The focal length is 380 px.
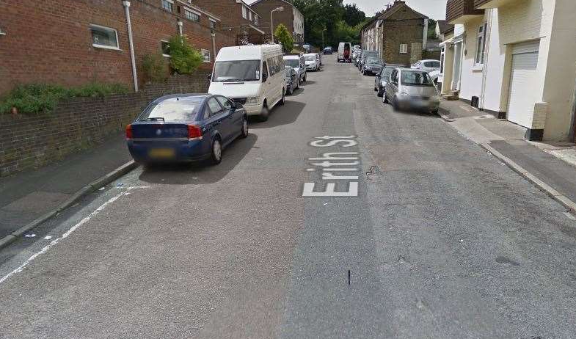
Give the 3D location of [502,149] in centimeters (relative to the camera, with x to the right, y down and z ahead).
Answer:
(516, -48, 898)

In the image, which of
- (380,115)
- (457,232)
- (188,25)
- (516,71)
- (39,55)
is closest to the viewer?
(457,232)

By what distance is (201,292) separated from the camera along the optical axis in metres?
3.73

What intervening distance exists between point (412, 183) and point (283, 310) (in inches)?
165

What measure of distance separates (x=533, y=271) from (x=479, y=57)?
45.4ft

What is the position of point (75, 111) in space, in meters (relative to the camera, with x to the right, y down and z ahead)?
(-4.93, -1.33, 9.14)

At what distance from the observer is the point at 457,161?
820cm

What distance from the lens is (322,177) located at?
7.16 m

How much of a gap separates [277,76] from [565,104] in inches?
396

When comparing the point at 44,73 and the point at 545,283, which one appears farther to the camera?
the point at 44,73

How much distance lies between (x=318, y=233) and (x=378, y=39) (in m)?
49.7

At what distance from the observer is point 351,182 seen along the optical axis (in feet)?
22.5

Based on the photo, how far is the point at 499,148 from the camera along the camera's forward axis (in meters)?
9.06

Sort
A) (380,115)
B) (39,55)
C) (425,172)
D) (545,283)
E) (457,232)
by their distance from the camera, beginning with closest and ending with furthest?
(545,283) < (457,232) < (425,172) < (39,55) < (380,115)

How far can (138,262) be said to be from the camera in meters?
4.40

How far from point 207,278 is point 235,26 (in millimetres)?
39047

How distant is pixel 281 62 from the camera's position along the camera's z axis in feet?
55.9

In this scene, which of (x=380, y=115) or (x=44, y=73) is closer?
(x=44, y=73)

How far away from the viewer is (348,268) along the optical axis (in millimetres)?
3988

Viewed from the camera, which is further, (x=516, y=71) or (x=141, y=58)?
(x=141, y=58)

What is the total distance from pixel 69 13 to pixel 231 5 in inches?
1250

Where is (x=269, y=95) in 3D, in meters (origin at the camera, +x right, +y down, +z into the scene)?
(-0.66, -2.70, 14.12)

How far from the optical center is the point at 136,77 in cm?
1467
